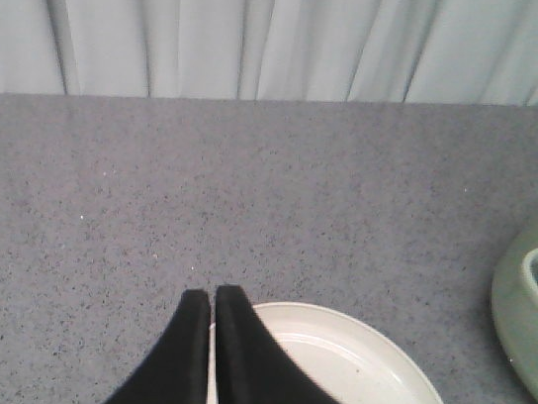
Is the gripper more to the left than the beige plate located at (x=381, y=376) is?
yes
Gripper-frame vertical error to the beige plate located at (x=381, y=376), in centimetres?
19.0 down
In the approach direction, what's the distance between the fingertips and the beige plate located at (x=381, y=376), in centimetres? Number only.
19.1
